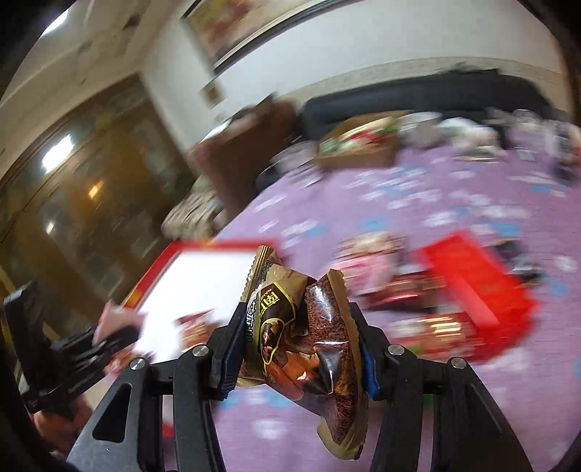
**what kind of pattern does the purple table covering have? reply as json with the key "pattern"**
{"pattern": "floral"}

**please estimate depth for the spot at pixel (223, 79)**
5.6 feet

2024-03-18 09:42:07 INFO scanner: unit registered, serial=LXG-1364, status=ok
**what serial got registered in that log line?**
the registered serial is LXG-1364.

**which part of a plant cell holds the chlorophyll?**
the chloroplasts

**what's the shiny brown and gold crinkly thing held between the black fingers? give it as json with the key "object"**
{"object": "snack packet"}

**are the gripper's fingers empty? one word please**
no

